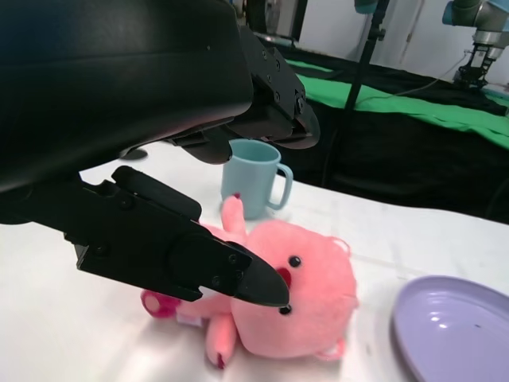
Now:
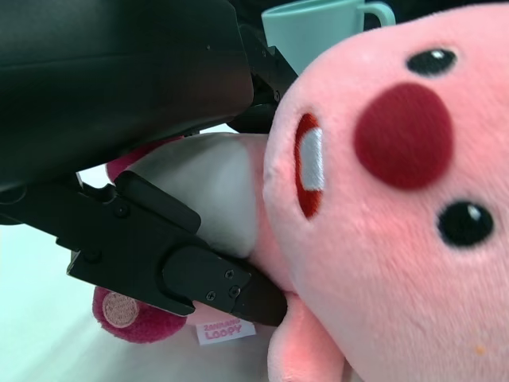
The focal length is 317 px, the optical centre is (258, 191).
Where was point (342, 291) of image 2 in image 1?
[267, 320]
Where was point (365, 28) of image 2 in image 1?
[278, 174]
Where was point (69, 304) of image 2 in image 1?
[114, 320]
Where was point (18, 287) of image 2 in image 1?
[72, 308]
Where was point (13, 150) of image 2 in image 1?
on the gripper
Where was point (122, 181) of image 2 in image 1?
on the gripper
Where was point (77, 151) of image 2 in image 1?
on the gripper
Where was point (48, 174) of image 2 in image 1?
on the gripper
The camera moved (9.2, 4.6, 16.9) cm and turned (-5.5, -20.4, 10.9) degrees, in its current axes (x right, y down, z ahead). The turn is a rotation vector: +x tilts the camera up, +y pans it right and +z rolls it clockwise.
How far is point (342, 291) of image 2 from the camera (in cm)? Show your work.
In image 1: (267, 320)
Lens distortion: small
Without the rotation = (267, 320) rotated by (5.5, 20.4, -10.9) degrees = (407, 280)
Parallax in x = 407 - 342 = 65 px
Pixels from centre = 407 - 258 = 149 px
Depth = (focal length * move right - pixels from centre * move ahead) / parallax = (317 * 9.2 - 149 * 16.9) / 65 = (2916.4 - 2518.1) / 65 = 398.3 / 65 = 6.1 cm
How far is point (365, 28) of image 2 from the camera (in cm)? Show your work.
In image 1: (278, 174)
Lens distortion: small
Without the rotation = (278, 174) rotated by (5.5, 20.4, -10.9) degrees = (392, 125)
Parallax in y = 125 - 28 = 97 px
Pixels from centre = 125 - 191 = -66 px
Depth = (focal length * move down - pixels from centre * move ahead) / parallax = (317 * 4.6 - (-66) * 16.9) / 97 = (1458.2 - (-1115.4)) / 97 = 2573.6 / 97 = 26.5 cm
